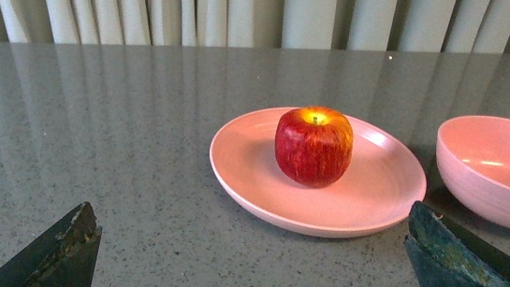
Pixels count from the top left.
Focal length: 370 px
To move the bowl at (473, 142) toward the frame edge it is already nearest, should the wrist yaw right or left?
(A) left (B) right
(A) left
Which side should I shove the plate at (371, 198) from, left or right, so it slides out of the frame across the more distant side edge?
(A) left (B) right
(B) right
